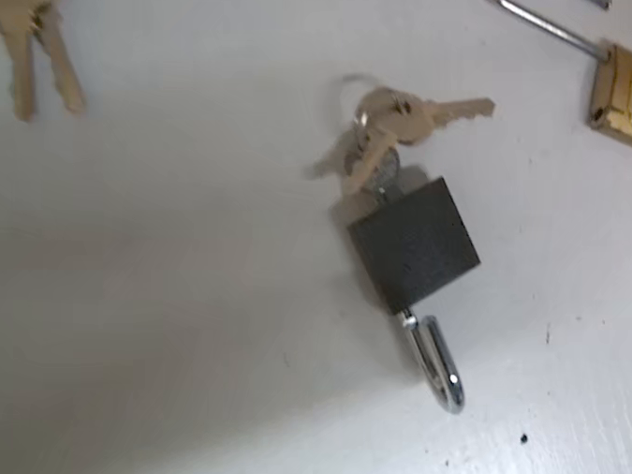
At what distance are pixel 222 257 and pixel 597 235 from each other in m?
0.124

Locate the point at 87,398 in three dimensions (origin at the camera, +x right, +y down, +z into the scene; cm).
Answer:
(-5.3, 3.8, 17.8)

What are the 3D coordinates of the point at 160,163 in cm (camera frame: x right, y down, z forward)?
(-3.8, -1.8, 18.5)

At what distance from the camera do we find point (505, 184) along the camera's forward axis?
20.1 centimetres

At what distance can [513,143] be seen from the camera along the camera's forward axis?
0.664 feet

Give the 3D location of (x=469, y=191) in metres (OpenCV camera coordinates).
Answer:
(0.051, -0.014, 0.199)

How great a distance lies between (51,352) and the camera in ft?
0.583

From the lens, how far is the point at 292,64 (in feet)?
0.630

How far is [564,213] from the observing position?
0.204m

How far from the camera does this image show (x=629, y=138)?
0.660ft

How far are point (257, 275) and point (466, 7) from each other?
0.105 m

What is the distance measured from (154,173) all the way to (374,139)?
6.0cm

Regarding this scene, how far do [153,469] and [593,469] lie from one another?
13.6cm

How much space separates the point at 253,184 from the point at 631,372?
0.464ft

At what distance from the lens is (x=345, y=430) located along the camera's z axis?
7.38 inches

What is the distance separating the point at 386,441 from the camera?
18.9cm

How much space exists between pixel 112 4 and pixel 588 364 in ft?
0.576

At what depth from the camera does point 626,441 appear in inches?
7.96
